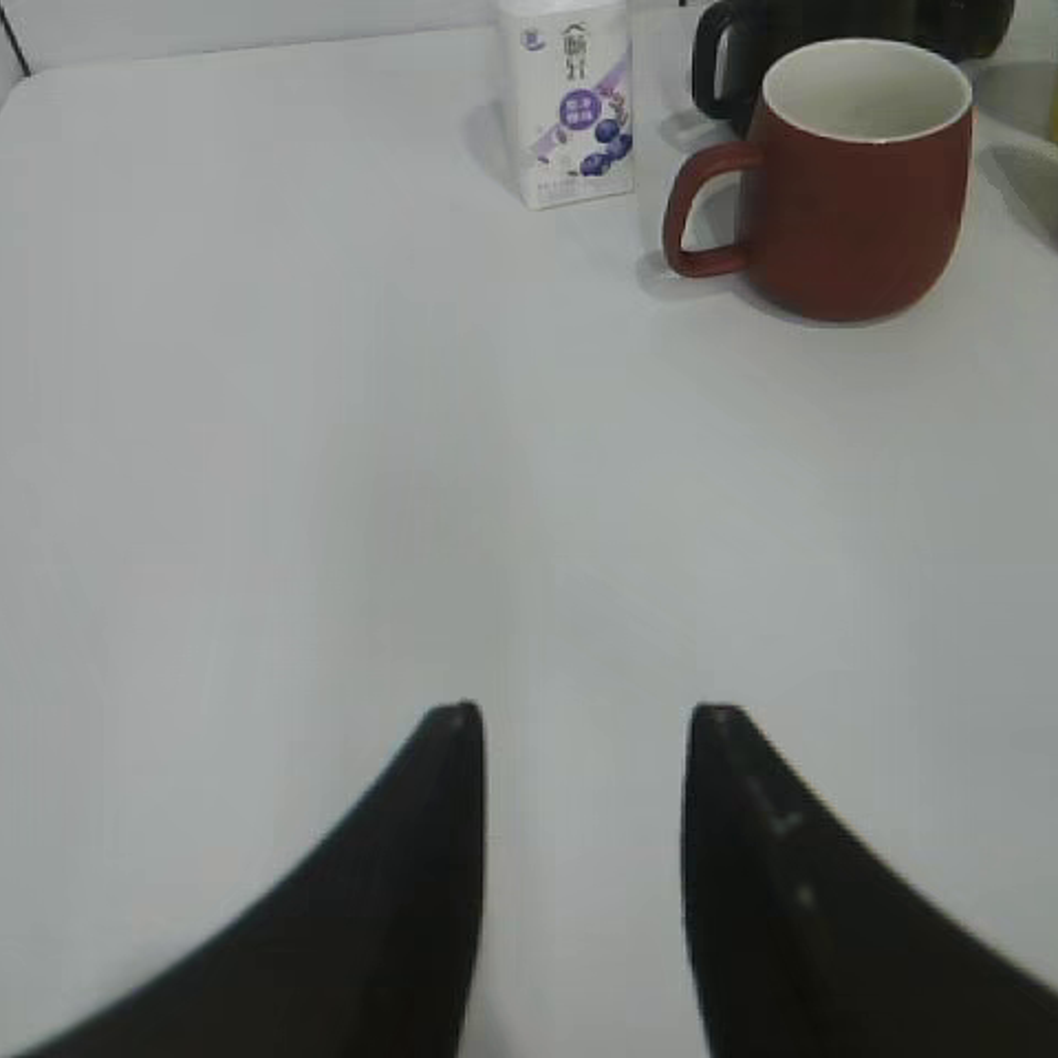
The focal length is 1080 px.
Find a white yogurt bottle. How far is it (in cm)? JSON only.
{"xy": [567, 49], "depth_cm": 46.4}
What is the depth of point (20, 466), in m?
0.421
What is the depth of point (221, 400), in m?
0.440
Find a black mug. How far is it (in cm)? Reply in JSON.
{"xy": [759, 31], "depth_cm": 50.2}
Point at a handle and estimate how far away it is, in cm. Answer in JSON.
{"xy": [719, 159], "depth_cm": 41.8}
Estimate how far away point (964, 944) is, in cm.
7.4
